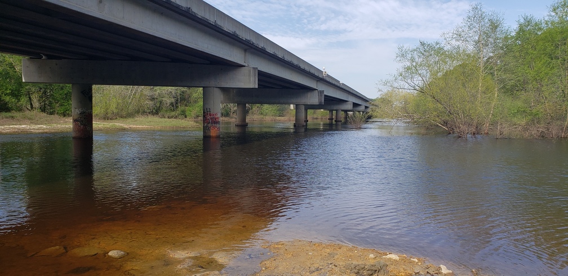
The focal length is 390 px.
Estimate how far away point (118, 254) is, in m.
6.145
